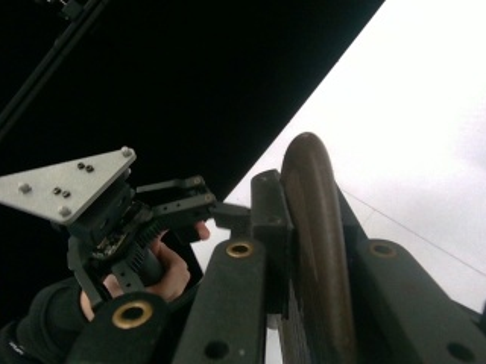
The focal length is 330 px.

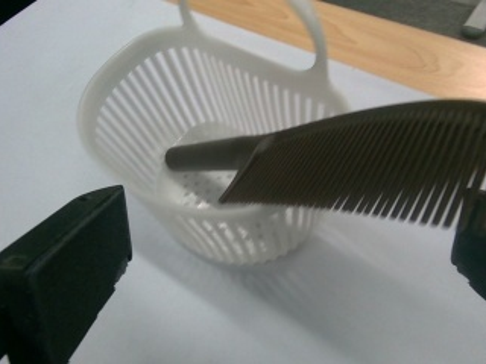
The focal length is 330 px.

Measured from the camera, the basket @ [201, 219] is five inches away.
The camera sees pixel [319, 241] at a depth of eight inches.
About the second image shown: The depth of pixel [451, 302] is seven inches.
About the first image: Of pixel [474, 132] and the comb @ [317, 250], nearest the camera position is the comb @ [317, 250].
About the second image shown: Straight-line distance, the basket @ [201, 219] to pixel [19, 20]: seventeen inches.
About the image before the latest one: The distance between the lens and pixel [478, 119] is eleven inches.
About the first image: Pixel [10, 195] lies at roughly eight inches from the camera.
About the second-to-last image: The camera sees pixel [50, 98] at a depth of thirty-seven inches.
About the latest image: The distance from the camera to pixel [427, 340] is seven inches.
